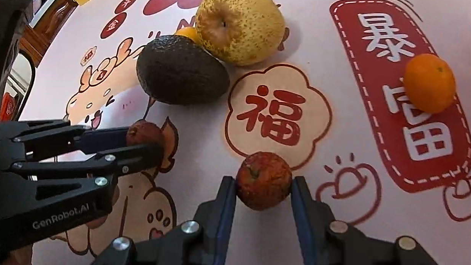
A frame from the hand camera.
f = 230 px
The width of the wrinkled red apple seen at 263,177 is 1.1 in.
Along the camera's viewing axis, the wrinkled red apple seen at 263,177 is 4.4 in out.
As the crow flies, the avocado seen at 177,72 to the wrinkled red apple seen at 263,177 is 3.9 in.
